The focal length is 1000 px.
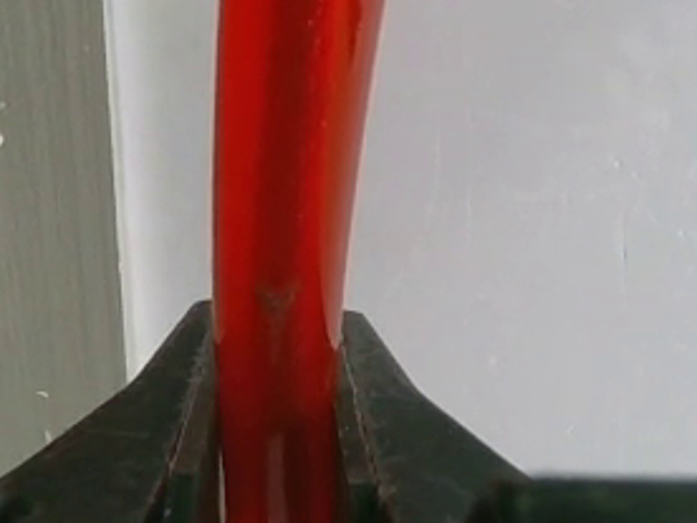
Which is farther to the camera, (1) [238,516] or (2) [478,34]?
(2) [478,34]

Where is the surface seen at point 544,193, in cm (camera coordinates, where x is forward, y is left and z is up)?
(58.2, -11.3, 4.0)

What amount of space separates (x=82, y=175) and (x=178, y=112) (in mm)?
79

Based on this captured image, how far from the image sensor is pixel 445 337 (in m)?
0.633

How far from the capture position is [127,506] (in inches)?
2.92

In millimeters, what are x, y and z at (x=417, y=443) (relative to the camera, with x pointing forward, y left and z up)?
(93, -6, -17)

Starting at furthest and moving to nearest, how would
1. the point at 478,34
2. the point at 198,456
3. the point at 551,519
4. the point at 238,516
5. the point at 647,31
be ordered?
the point at 478,34, the point at 647,31, the point at 238,516, the point at 198,456, the point at 551,519

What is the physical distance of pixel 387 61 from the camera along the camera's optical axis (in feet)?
1.949

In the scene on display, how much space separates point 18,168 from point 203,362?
0.491 m

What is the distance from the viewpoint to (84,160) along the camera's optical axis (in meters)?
0.627

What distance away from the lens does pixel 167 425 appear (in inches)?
3.76

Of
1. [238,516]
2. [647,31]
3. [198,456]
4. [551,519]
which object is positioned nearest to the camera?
[551,519]

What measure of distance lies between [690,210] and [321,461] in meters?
0.482

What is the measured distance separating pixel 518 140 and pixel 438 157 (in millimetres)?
50

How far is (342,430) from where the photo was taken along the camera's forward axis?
0.100m

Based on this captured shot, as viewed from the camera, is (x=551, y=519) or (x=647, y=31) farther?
(x=647, y=31)

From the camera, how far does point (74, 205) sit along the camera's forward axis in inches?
24.45

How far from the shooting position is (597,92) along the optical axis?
555 mm

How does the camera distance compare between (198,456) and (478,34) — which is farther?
(478,34)

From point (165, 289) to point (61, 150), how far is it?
0.453 ft

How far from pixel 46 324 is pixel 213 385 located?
0.529 m

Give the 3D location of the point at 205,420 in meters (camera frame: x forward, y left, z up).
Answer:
(0.100, 0.014, -0.016)

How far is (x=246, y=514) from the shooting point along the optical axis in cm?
11.7
